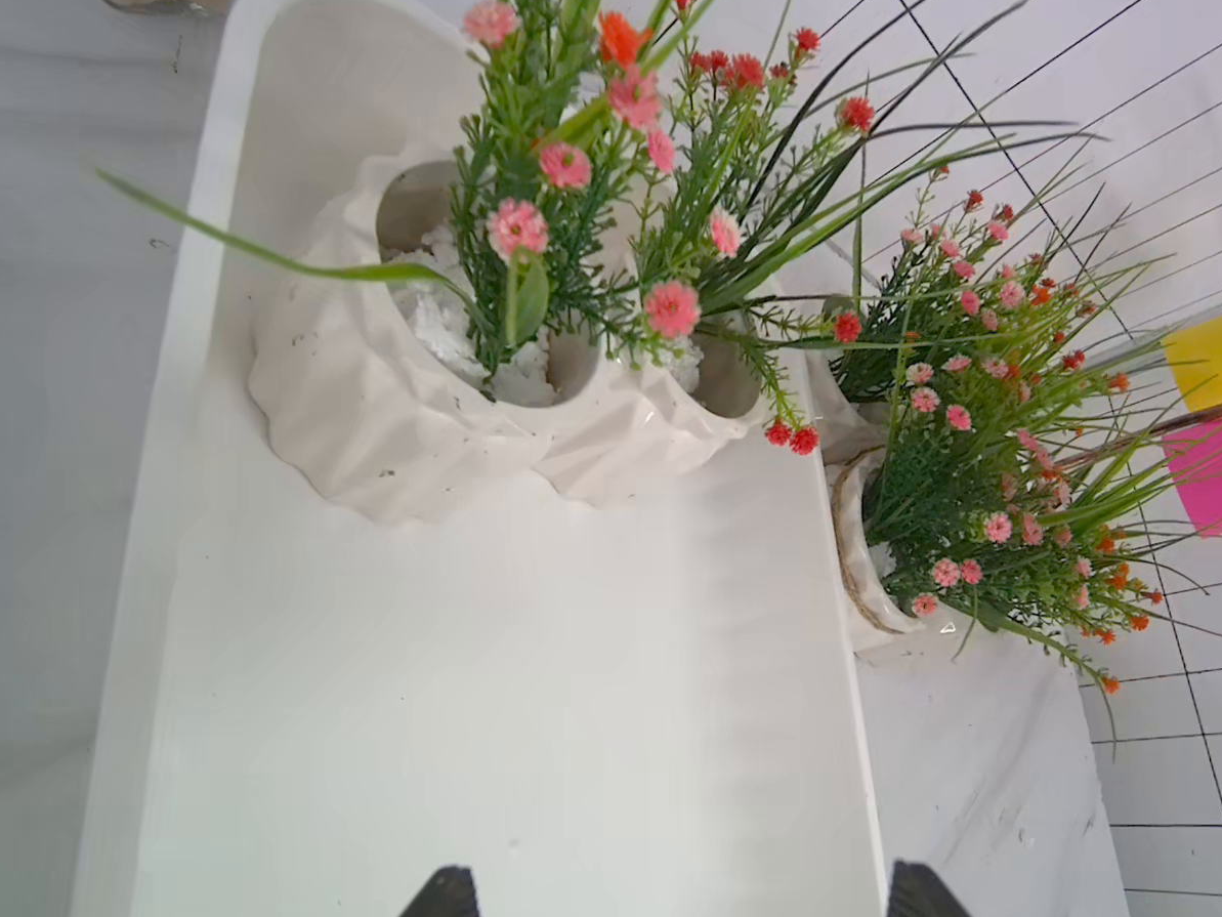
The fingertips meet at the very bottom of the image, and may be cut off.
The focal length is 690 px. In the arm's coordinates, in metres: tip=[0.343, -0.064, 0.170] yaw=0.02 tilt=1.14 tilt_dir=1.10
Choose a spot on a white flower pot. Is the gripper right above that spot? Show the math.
White flower pot: at (878, 623)
Spot straight below the gripper: (280, 881)
Gap right in the image ≈ 0.212 m
Gap up in the image ≈ 0.099 m
Image right, in the arm's axes = (cos(yaw), sin(yaw)) = (cos(0.02), sin(0.02)) = (1.000, 0.020)
Image up, in the arm's axes = (-sin(yaw), cos(yaw)) = (-0.020, 1.000)
Move = gap right × image right + gap up × image up = 0.212 × (1.000, 0.020) + 0.099 × (-0.020, 1.000) = (0.210, 0.103) m
Goal = tip + move = (0.343, -0.064) + (0.210, 0.103) = (0.553, 0.039) m
Length of the move = √(0.210² + 0.103²) = 0.234 m
Lined up (within 0.02 m)? 0.234 ≥ 0.02, so no
